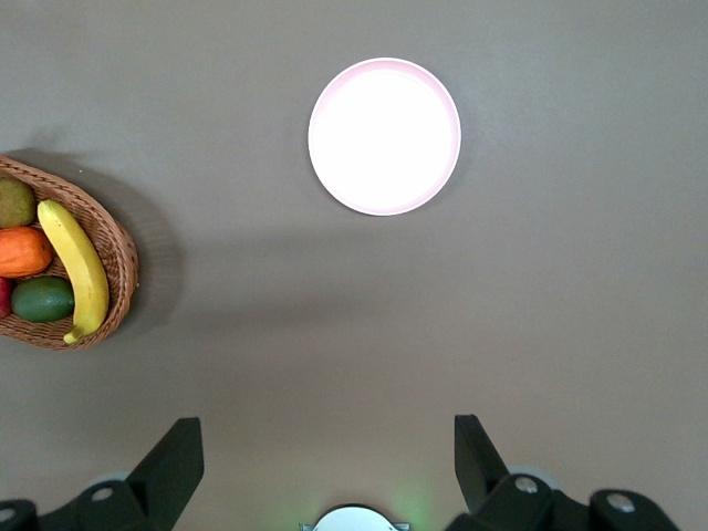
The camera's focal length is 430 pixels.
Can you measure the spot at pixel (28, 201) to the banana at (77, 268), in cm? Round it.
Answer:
Roughly 11 centimetres in a straight line.
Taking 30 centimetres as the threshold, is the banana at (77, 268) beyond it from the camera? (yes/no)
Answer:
Yes
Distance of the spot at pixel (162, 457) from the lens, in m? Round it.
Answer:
Its depth is about 0.12 metres.
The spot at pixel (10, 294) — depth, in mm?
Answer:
605 millimetres.
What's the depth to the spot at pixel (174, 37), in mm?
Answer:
About 559 millimetres from the camera.
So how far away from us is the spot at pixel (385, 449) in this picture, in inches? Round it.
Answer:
Depth: 27 inches.
